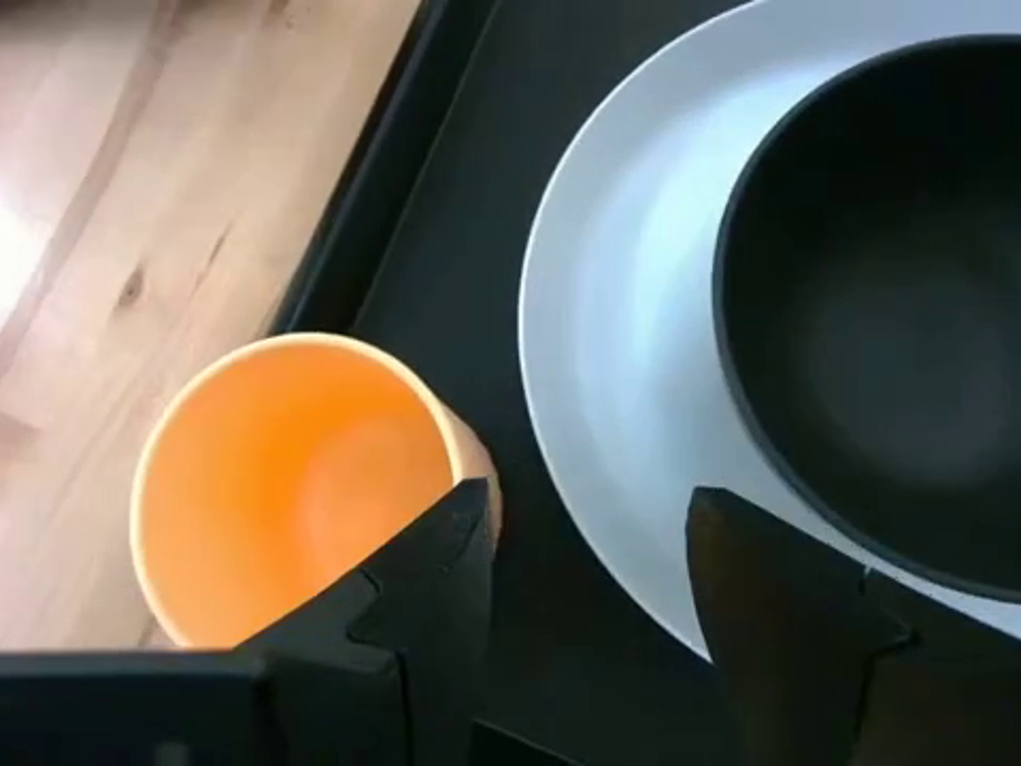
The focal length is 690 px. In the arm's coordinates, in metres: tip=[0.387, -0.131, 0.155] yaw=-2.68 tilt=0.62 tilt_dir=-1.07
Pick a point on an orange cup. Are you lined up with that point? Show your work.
Orange cup: pixel (305, 450)
Where the gripper would land, going straight down: (568, 550)
Gap right in the picture ≈ -0.096 m
Gap up in the picture ≈ 0.034 m
Picture right, in the arm's axes = (cos(yaw), sin(yaw)) = (cos(-2.68), sin(-2.68)) = (-0.895, -0.445)
Picture up, in the arm's axes = (-sin(yaw), cos(yaw)) = (0.445, -0.895)
Move = gap right · picture right + gap up · picture up = -0.096 · (-0.895, -0.445) + 0.034 · (0.445, -0.895) = (0.101, 0.012) m
Target = tip + move = (0.387, -0.131) + (0.101, 0.012) = (0.488, -0.119) m
Distance to move = √(0.101² + 0.012²) = 0.102 m
Lined up (within 0.02 m)? 0.102 ≥ 0.02, so no
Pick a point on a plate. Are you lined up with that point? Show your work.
Plate: pixel (641, 437)
Where the gripper would land, going straight down: (568, 550)
Gap right in the picture ≈ 0.029 m
Gap up in the picture ≈ 0.042 m
Picture right, in the arm's axes = (cos(yaw), sin(yaw)) = (cos(-2.68), sin(-2.68)) = (-0.895, -0.445)
Picture up, in the arm's axes = (-sin(yaw), cos(yaw)) = (0.445, -0.895)
Move = gap right · picture right + gap up · picture up = 0.029 · (-0.895, -0.445) + 0.042 · (0.445, -0.895) = (-0.007, -0.050) m
Target = tip + move = (0.387, -0.131) + (-0.007, -0.050) = (0.380, -0.181) m
Distance to move = √((-0.007)² + (-0.050)²) = 0.050 m
Lined up (within 0.02 m)? 0.050 ≥ 0.02, so no
